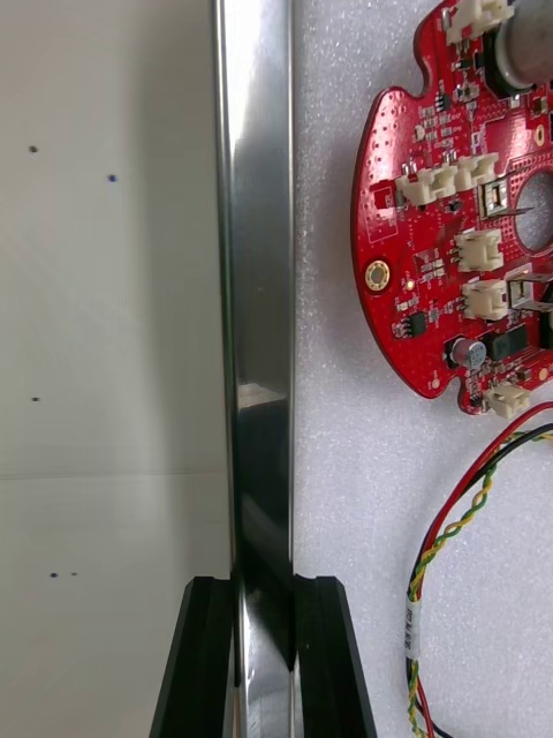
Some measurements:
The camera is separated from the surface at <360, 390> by 14.9 centimetres.
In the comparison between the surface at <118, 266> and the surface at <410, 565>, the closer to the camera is the surface at <118, 266>.
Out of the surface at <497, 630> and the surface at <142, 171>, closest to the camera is the surface at <142, 171>.
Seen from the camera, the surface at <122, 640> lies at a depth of 15.9 centimetres.
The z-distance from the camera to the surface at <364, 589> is 17.3 centimetres.
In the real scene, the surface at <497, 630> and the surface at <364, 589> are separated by 7.3 centimetres, point to point.
